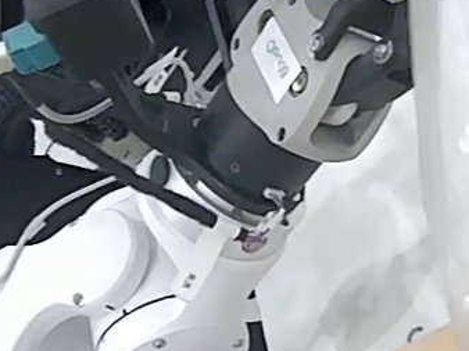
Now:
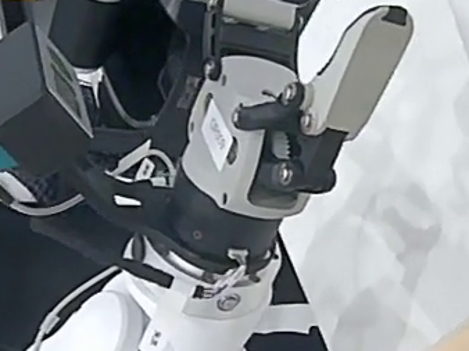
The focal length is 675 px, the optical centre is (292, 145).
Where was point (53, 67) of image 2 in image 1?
moved
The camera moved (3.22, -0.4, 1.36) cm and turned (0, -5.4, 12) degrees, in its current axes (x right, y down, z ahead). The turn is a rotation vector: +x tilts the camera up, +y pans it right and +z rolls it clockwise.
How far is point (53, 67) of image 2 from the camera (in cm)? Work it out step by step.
Same point in image 1: it moved, so can't triangulate
Depth by eye ~ 27.3 cm
